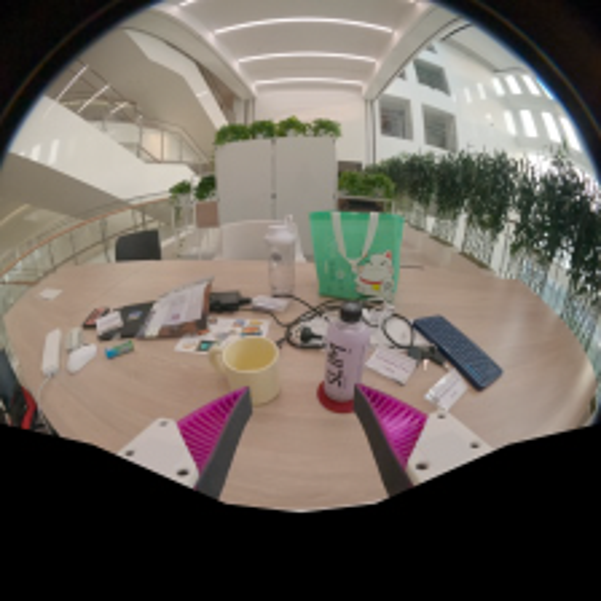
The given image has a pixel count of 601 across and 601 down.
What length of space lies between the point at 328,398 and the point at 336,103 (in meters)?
6.07

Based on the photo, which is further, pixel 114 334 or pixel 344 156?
pixel 344 156

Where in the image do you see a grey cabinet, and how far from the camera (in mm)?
(277, 181), 2511 mm

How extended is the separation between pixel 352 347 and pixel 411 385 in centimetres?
18.6

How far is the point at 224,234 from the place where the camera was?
1.12 meters

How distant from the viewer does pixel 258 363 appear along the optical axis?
16.13 inches

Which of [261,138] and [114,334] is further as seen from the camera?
[261,138]

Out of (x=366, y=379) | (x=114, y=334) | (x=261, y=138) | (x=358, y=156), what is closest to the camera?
(x=366, y=379)

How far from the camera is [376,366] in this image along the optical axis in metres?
0.43

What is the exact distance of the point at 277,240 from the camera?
622mm

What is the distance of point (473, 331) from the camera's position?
540mm

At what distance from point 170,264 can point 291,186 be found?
1959 millimetres

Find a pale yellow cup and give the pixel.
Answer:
(250, 366)

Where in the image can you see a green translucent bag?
(352,256)

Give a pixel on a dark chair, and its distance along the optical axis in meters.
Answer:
(138, 245), 1.469 meters

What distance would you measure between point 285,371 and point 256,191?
263.0 cm

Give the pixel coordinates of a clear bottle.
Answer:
(342, 360)

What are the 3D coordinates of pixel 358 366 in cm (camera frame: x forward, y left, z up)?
(33.5, -8.4, -10.0)

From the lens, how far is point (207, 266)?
99.0 cm

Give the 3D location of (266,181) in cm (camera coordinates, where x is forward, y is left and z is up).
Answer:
(251.9, 41.6, 140.4)

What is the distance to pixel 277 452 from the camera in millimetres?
281

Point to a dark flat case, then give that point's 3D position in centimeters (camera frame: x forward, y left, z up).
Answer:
(457,352), at (44.8, -36.3, -12.5)

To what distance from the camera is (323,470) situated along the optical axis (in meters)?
0.25
